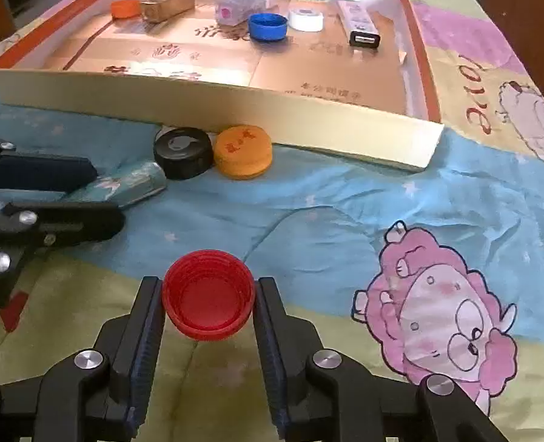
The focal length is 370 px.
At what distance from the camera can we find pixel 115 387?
0.072 m

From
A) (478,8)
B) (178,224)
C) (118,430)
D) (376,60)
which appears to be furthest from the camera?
(478,8)

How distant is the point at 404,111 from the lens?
0.729ft

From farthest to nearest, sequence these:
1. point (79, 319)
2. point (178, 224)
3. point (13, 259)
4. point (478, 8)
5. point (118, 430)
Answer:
1. point (478, 8)
2. point (178, 224)
3. point (79, 319)
4. point (13, 259)
5. point (118, 430)

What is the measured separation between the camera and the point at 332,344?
5.32 inches

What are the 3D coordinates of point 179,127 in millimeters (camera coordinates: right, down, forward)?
(-52, -54, 205)

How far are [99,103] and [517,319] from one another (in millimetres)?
255

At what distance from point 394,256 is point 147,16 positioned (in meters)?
0.270

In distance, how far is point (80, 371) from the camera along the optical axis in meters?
0.071

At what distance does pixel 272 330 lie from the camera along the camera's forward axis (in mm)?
97

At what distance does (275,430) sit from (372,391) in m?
0.058

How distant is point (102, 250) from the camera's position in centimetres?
15.4

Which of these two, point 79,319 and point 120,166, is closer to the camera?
point 79,319

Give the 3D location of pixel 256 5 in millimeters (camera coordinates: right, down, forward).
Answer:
(-8, -183, 284)

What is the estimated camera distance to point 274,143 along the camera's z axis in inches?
7.83

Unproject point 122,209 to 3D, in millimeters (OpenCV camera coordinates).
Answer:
(-70, -5, 167)

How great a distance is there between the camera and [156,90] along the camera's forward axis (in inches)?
7.28

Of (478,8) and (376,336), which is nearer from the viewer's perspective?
(376,336)

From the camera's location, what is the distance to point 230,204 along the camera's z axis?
172 mm

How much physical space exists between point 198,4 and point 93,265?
0.915ft

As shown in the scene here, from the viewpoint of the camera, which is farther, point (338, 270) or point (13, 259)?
point (338, 270)

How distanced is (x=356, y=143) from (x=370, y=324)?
91 mm
